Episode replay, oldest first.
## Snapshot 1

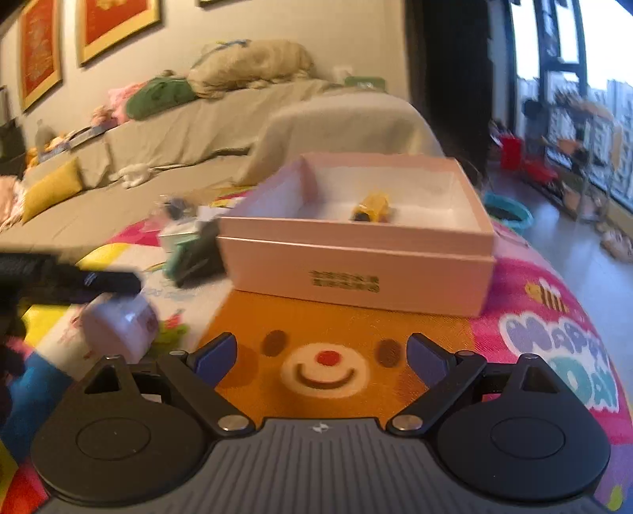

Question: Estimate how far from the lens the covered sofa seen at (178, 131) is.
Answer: 108.0 cm

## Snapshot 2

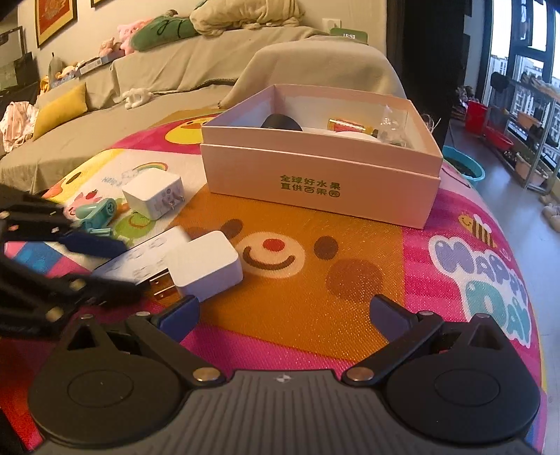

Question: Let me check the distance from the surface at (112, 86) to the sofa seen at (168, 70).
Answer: 44.7 cm

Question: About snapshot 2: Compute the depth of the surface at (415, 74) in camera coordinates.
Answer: 71.0 cm

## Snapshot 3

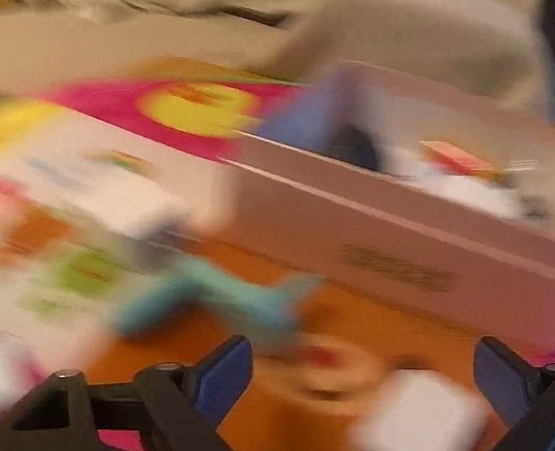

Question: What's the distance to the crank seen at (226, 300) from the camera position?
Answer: 20.4 cm

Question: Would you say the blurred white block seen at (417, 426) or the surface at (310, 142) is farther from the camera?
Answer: the surface at (310, 142)

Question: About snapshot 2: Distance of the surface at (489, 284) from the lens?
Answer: 16.1 cm

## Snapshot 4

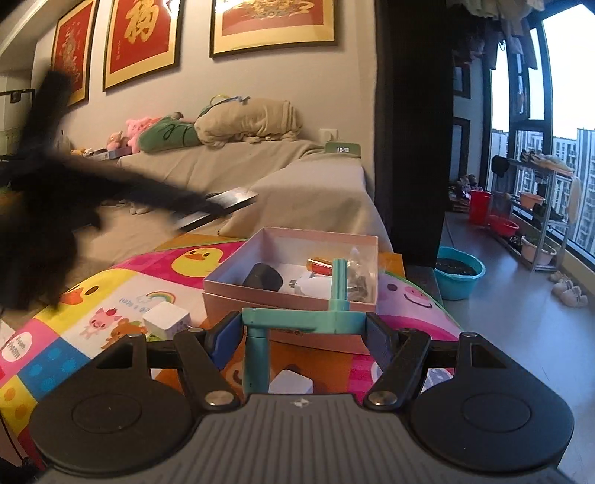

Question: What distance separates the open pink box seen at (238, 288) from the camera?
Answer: 30.1 cm

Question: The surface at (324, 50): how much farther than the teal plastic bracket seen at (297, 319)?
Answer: 103.6 cm

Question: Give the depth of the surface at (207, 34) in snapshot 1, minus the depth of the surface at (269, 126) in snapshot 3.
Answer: 75.6 cm

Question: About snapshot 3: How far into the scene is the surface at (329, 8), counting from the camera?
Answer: 47.6 cm

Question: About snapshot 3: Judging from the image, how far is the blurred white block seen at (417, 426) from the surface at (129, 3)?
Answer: 137.1 cm

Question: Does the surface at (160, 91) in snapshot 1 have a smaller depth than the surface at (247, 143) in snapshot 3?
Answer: no

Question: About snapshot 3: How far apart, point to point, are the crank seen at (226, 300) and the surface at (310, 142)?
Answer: 16.6 cm

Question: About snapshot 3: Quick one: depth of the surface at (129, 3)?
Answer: 120.3 cm

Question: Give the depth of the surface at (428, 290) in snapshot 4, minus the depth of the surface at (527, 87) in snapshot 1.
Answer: -125.6 cm

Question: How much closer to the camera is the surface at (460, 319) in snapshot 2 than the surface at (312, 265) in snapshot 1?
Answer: 6.5 cm

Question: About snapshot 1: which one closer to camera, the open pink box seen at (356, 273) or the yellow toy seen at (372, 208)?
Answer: the open pink box

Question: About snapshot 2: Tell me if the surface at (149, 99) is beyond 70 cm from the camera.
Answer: yes

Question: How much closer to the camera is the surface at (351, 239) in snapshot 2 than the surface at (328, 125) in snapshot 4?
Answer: 111.8 cm

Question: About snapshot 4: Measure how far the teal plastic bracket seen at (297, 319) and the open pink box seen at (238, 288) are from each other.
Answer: 18.6 cm

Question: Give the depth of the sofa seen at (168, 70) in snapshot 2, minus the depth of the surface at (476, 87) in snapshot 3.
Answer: 56.8 cm

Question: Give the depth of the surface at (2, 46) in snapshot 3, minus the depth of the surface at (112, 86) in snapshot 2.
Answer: -21.9 cm

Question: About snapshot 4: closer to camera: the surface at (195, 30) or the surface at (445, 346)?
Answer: the surface at (445, 346)

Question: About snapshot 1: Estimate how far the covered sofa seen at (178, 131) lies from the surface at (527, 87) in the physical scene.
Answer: 351.6 cm

